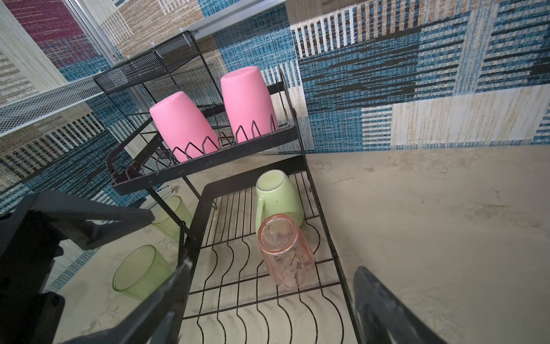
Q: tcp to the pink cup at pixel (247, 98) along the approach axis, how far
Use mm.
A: around 228 millimetres
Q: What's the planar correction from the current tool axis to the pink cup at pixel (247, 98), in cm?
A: left by 3.8 centimetres, up by 5.0 centimetres
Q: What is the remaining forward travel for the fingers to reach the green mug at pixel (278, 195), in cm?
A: around 22.6 centimetres
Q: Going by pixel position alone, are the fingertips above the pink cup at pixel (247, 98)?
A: no
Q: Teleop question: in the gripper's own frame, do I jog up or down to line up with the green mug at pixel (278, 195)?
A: down
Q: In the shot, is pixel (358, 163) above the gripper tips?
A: yes
